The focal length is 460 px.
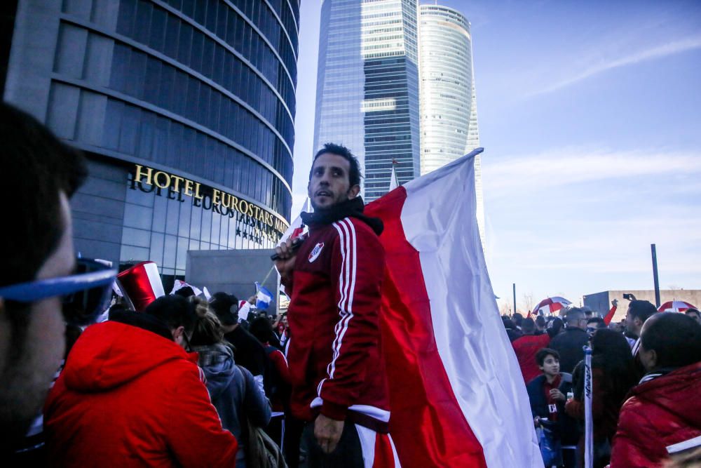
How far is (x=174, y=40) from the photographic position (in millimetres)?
26469

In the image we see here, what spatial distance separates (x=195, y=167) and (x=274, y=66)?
12.7m

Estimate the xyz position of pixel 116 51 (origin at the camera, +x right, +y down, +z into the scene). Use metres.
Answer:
(-12.06, -9.38, 23.48)

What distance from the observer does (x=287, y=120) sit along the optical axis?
1507 inches

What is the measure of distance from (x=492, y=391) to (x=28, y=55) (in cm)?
2541

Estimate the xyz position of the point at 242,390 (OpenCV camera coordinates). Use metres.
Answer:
(-0.77, 1.12, 3.26)

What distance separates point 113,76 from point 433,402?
26036mm

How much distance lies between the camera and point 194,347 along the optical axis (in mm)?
3131

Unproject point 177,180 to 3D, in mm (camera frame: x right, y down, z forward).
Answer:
(-9710, -2982, 25547)

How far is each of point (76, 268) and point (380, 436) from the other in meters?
1.58

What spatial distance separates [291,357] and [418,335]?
0.86 meters

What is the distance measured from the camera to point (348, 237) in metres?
2.15

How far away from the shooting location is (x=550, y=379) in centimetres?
500

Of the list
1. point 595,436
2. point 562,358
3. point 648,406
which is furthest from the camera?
point 562,358

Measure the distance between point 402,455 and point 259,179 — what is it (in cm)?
3152

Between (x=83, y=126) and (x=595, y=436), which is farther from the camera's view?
(x=83, y=126)

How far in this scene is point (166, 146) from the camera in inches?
1006

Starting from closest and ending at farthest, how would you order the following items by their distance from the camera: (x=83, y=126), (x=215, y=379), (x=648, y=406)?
(x=648, y=406) → (x=215, y=379) → (x=83, y=126)

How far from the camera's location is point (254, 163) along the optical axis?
3197cm

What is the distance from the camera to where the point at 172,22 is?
26406 millimetres

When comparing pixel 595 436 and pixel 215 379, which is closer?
pixel 215 379

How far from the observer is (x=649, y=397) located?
214 centimetres
